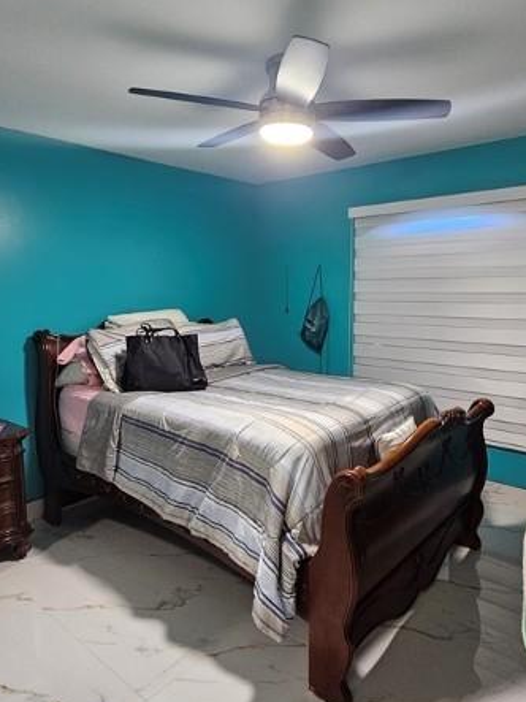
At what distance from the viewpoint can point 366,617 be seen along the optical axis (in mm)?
1914

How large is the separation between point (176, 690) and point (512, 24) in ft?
8.84

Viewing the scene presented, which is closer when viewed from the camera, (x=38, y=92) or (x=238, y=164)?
(x=38, y=92)

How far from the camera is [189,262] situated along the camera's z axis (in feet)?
13.5

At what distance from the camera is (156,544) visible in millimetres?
2944

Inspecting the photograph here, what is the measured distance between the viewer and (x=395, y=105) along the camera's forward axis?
199 cm

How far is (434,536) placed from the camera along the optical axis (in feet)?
7.79

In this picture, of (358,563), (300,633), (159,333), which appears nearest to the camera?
(358,563)

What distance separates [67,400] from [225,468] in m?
1.40

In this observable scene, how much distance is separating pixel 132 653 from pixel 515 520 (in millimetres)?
2339

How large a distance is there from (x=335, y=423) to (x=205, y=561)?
43.4 inches

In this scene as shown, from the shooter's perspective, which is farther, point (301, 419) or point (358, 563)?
point (301, 419)

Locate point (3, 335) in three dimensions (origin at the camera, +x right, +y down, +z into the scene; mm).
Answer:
(-1547, -98, 3055)

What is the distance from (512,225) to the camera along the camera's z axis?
332cm

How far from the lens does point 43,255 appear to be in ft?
10.4

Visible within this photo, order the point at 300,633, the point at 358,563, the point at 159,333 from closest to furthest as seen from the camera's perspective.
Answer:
the point at 358,563
the point at 300,633
the point at 159,333

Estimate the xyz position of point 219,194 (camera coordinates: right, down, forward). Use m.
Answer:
(-0.37, -1.34, 4.34)

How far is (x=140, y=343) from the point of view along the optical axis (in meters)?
3.16

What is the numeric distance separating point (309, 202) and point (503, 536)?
2906mm

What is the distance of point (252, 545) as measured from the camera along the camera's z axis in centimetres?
207

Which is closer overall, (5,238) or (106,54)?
(106,54)

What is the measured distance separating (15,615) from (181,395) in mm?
1278

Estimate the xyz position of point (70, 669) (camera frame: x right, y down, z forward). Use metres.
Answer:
(-0.74, 1.22, 1.99)
